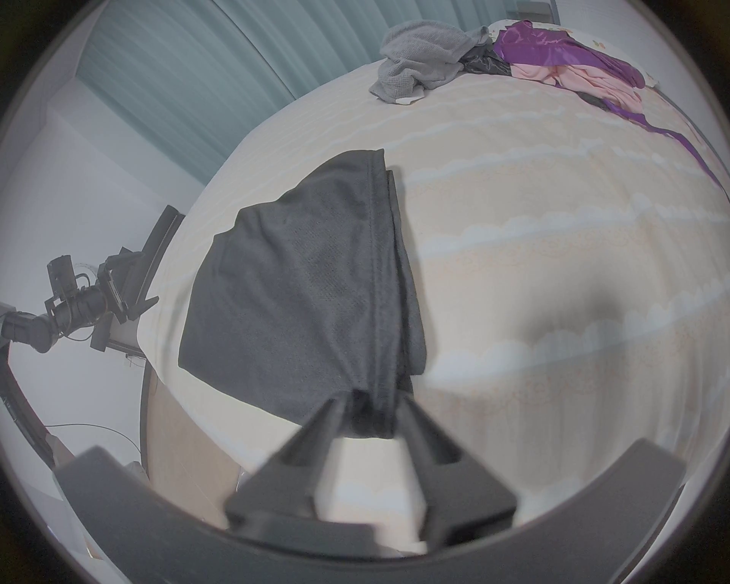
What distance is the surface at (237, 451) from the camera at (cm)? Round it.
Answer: 13 centimetres
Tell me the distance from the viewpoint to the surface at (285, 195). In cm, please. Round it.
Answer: 24 centimetres
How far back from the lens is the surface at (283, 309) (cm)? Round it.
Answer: 18 centimetres
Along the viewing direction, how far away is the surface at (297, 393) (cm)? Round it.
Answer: 14 centimetres
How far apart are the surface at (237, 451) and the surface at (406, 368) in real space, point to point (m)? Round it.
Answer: 0.17 metres
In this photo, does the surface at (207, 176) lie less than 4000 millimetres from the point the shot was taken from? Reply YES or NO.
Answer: YES
